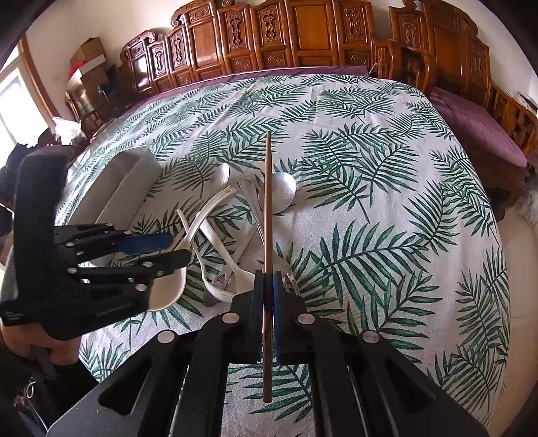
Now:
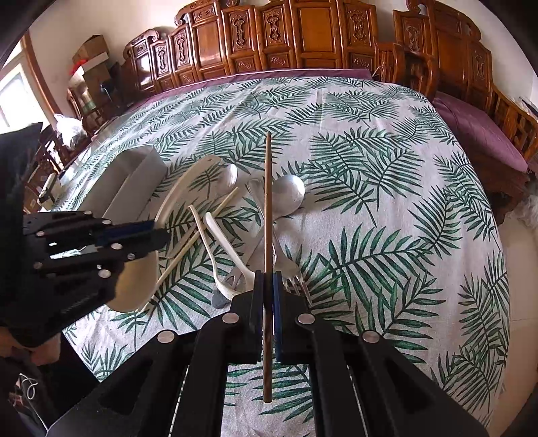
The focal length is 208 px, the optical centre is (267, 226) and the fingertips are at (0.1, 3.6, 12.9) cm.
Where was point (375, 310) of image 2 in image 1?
[367, 309]
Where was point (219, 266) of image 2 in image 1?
[210, 265]
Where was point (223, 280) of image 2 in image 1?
[215, 278]
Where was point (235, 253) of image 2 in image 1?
[226, 251]
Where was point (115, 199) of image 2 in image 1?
[110, 201]
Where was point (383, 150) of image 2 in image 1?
[377, 145]
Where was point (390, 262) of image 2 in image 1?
[384, 259]
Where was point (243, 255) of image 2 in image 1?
[234, 254]
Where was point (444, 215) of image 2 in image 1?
[440, 211]
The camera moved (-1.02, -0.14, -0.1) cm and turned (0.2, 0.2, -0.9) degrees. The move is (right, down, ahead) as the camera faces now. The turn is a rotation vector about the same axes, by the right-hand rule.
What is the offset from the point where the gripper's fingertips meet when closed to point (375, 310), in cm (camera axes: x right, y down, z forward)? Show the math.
Same point in image 1: (367, 309)
Lens distortion: too large to triangulate
Depth ≈ 15.3 cm
Right of the camera ≈ 9.4 cm
Down from the camera ≈ 7.3 cm
From the fingertips = (right, down, depth) - fingertips = (9.4, 7.3, 15.3) - (0.1, 3.6, 12.9) = (9.3, 3.7, 2.4) cm
Between the fingers? no
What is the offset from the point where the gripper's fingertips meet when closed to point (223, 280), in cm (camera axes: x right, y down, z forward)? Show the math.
Same point in image 1: (215, 278)
Lens distortion: too large to triangulate
Depth ≈ 19.3 cm
Right of the camera = (x - centre x) · depth / focal length = (223 - 267) · 19.3 / 208 = -4.1 cm
Down from the camera = (y - centre y) · depth / focal length = (280 - 226) · 19.3 / 208 = 5.0 cm
From the fingertips = (right, down, depth) - fingertips = (-4.1, 5.0, 19.3) - (0.1, 3.6, 12.9) = (-4.2, 1.4, 6.4) cm
Between the fingers? no
